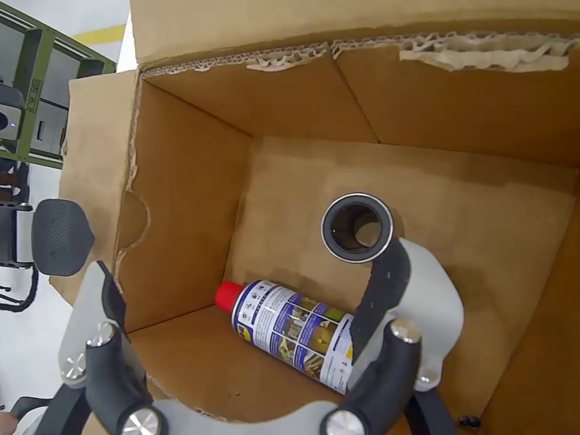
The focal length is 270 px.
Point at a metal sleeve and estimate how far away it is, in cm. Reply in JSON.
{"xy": [356, 227], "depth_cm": 24.3}
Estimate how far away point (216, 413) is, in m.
0.180
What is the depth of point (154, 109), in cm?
21.0
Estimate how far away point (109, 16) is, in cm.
161.9
